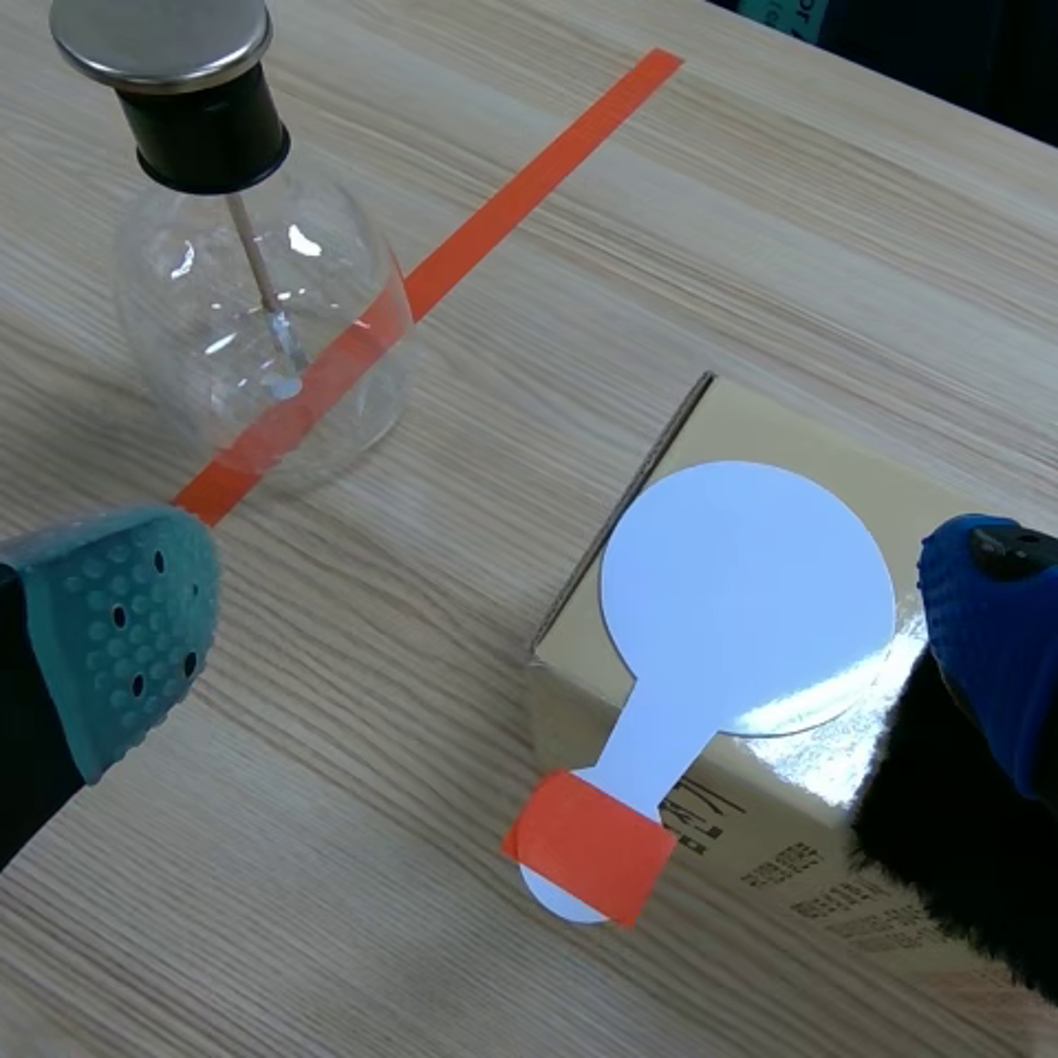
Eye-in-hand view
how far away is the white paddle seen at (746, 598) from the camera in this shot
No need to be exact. 0.20 m.
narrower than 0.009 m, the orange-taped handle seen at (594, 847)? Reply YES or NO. NO.
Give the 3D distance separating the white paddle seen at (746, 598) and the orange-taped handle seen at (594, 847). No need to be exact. 0.07 m.
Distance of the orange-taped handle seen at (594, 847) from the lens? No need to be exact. 0.17 m.
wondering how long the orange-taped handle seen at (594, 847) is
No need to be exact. 0.03 m.
